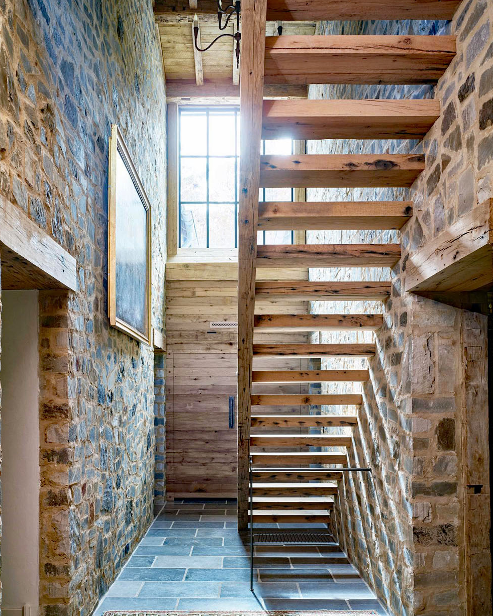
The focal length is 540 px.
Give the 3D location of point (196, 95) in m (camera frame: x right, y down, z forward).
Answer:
(-0.63, -2.70, 6.84)

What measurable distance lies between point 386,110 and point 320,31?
3.68m

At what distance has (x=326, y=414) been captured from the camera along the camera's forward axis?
5.63 m

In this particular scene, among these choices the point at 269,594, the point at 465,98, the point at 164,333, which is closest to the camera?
the point at 465,98

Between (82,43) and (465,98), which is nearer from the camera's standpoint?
(465,98)

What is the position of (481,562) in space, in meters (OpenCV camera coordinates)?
(1.18, 1.28, 2.67)

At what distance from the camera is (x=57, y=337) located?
8.53 ft

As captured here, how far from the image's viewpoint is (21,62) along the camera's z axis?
2036 millimetres

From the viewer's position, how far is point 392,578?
3.04 meters

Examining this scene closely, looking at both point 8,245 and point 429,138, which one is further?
point 429,138

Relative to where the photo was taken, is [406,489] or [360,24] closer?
[406,489]

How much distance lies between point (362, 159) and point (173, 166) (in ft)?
15.5

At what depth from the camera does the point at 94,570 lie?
3.03 m

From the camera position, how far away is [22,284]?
2.45 meters

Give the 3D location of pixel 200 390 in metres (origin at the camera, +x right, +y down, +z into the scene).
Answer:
(-0.56, 1.00, 6.45)

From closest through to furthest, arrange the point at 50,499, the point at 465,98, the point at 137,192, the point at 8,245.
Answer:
the point at 8,245
the point at 465,98
the point at 50,499
the point at 137,192

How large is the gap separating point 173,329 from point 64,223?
403cm

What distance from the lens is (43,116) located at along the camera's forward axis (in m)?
2.30

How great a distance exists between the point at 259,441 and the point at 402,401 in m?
1.63

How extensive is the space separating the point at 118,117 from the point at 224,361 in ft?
11.0

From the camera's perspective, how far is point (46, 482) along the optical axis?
256 centimetres

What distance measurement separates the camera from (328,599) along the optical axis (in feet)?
10.9

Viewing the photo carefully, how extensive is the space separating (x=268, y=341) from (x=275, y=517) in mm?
2446
